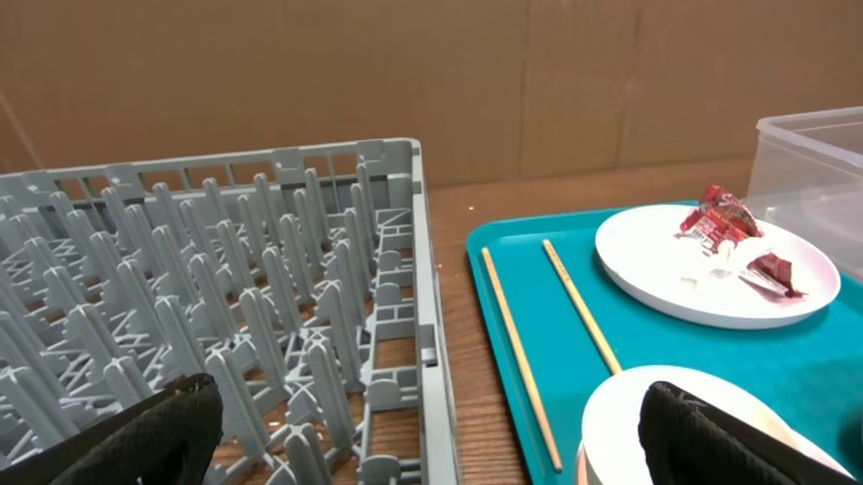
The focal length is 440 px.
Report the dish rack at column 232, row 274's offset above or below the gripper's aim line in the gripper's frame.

Down by 118 millimetres.

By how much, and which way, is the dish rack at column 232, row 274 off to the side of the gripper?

Left by 173 millimetres.

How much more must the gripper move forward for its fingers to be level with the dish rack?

257 millimetres.

